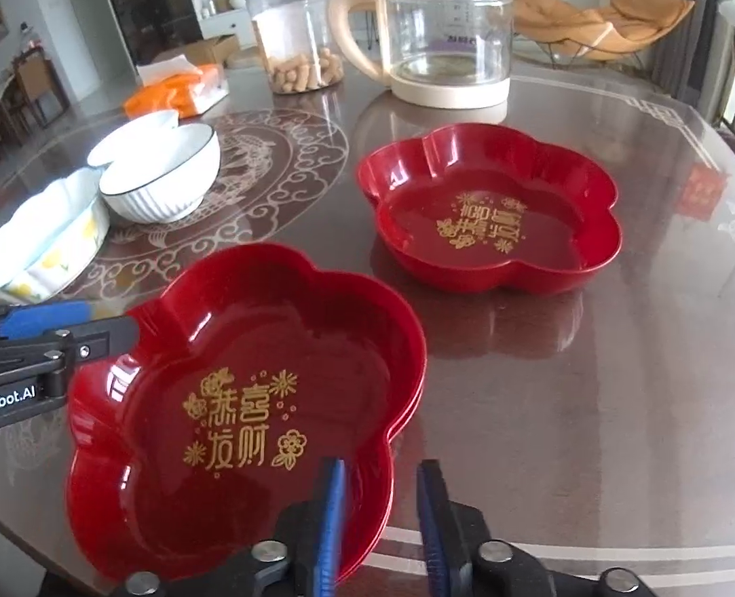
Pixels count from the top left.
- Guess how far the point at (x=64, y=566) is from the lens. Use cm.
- approx. 15.5 centimetres
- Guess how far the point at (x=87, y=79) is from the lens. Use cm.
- approx. 337.1 centimetres
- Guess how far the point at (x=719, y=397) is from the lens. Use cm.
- approx. 17.9 centimetres
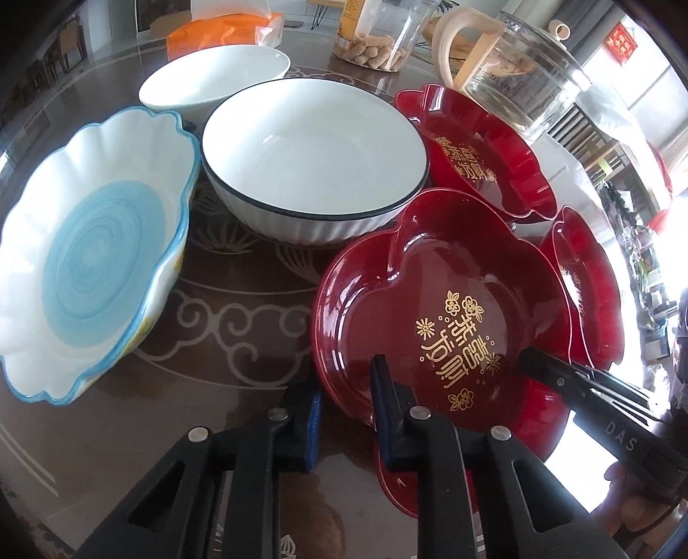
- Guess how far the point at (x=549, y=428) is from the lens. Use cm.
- approx. 11.8 centimetres
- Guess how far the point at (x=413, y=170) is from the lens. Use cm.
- approx. 11.7 centimetres
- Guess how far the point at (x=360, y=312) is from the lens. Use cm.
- approx. 14.1 centimetres
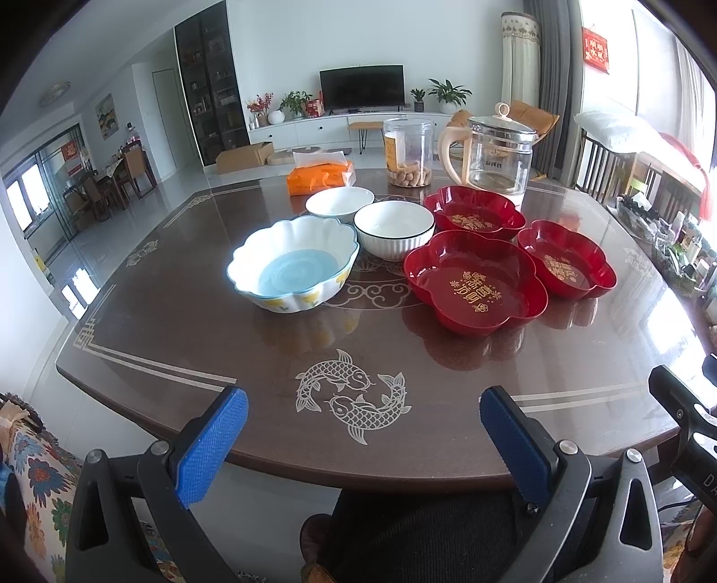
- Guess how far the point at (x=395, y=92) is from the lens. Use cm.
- approx. 218.6 centimetres
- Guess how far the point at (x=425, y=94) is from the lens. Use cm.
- approx. 214.9 centimetres
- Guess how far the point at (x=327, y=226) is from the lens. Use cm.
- approx. 39.5 centimetres
